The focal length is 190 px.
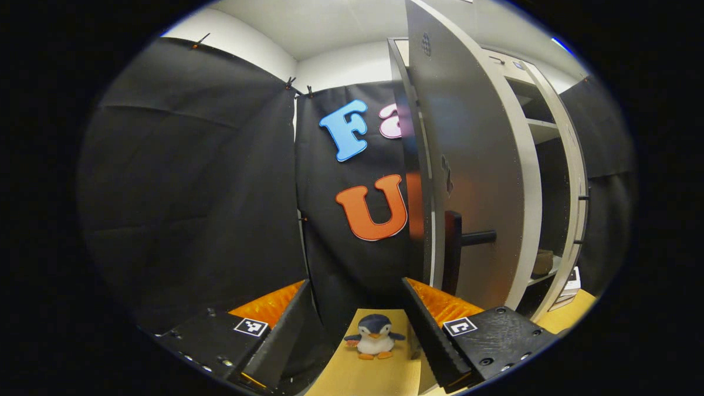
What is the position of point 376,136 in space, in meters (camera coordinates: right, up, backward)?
(0.127, 0.370, -0.936)

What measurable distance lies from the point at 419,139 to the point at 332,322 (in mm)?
1232

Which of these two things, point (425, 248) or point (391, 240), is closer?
point (425, 248)

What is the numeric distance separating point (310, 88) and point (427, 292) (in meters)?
1.31

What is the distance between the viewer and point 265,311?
8.6 centimetres

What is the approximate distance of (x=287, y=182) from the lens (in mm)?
929

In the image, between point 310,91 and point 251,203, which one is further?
point 310,91

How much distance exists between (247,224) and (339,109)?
848 mm

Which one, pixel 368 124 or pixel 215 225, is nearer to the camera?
pixel 215 225

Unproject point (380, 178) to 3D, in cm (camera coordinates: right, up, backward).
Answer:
(14.3, 11.1, -93.1)

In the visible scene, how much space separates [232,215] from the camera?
24.83 inches

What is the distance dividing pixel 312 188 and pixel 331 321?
961 millimetres

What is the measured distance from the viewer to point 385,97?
3.013ft

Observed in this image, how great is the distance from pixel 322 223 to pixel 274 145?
522 mm

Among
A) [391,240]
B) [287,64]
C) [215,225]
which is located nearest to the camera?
[215,225]

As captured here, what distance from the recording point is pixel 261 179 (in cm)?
78.3

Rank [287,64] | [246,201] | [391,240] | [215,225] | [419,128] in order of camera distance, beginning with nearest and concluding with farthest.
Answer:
[419,128]
[215,225]
[246,201]
[391,240]
[287,64]

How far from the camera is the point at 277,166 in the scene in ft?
2.86

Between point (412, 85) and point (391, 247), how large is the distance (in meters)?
0.80

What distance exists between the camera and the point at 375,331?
0.41 m

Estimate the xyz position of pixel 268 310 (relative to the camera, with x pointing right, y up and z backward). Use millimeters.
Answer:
(-52, -78, -88)

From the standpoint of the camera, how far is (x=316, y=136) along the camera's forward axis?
3.306ft

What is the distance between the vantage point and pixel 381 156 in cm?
93.5
